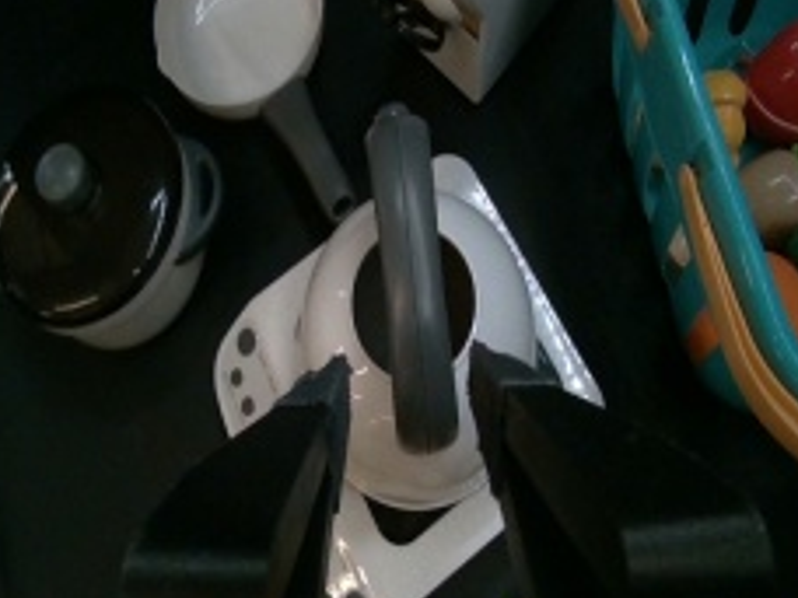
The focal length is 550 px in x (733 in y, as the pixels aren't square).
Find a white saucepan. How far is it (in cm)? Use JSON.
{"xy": [246, 8], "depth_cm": 40.1}
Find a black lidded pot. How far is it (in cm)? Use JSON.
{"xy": [82, 218], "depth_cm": 29.9}
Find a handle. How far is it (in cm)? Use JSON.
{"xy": [397, 253], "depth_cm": 19.7}
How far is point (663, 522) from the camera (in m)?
0.073
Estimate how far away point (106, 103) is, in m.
0.321
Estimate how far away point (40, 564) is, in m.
0.323
